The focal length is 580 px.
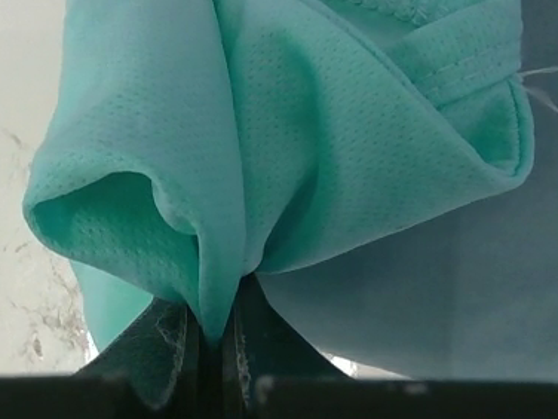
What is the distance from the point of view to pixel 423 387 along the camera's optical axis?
35 millimetres

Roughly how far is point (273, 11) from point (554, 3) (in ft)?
0.396

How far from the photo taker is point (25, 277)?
349mm

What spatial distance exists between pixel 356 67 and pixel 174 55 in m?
0.041

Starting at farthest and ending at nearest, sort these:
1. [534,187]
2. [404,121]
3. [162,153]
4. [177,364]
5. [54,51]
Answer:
[54,51], [534,187], [404,121], [162,153], [177,364]

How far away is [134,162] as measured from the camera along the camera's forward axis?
0.328 feet

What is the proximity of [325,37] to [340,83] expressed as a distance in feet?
0.036

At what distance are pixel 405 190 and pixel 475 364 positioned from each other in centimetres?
10.2

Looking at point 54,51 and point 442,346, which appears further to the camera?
point 54,51

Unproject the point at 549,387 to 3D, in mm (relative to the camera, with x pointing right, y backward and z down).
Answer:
(16, -36, 10)

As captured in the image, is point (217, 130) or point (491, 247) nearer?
point (217, 130)

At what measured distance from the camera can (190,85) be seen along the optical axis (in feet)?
0.374

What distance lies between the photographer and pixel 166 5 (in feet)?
0.409

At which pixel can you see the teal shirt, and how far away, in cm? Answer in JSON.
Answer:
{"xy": [254, 128], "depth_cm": 13.0}

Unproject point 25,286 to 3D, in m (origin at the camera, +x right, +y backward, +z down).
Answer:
(-0.158, -0.349, 0.048)

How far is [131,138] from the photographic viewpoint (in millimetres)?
101

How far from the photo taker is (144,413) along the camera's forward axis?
43mm

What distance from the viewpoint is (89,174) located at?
0.332 ft

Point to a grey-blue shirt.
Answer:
(543, 128)
